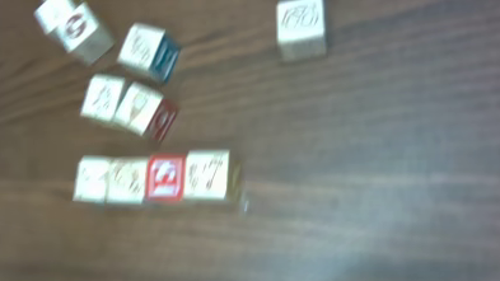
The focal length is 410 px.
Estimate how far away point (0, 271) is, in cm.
37.0
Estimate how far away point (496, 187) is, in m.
0.24
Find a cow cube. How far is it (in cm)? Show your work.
Position in the image: (148, 57)
Endpoints: (125, 42), (176, 62)
Size in the image = √((176 − 125)² + (62 − 42)²) = 55 px
Real size ≈ 4.2 cm
Depth = focal length × real size / size in the image = 410 × 4.2 / 55 = 31.3 cm
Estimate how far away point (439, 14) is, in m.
0.27
